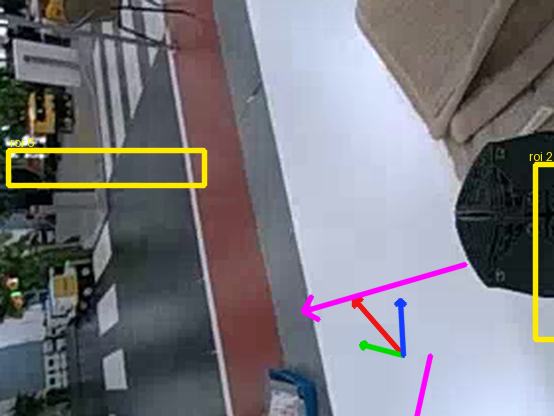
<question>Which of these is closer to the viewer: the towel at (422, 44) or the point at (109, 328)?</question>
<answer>The towel at (422, 44)</answer>
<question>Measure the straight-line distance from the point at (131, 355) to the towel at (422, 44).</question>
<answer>6.09 m</answer>
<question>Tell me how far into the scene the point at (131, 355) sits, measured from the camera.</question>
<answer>5.68 m</answer>
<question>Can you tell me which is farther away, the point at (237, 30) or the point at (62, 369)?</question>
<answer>The point at (62, 369)</answer>
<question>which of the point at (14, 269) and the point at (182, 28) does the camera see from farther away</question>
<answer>The point at (14, 269)</answer>
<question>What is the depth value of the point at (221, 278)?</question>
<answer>2.88 m</answer>
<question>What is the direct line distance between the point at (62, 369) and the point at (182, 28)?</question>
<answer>12.24 m</answer>
